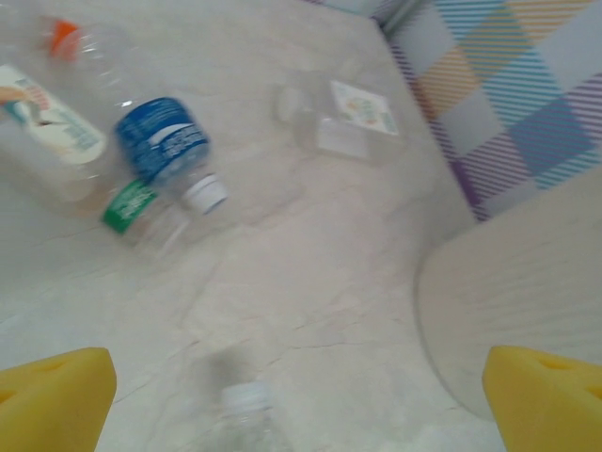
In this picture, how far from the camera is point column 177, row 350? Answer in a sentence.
Point column 177, row 350 sits 27.3 cm from the camera.
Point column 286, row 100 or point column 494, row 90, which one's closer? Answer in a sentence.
Comparing how far point column 494, row 90 and point column 286, row 100 are from the camera, the nearer is point column 286, row 100.
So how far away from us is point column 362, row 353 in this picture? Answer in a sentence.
The estimated depth of point column 362, row 353 from the camera is 36.0 cm.
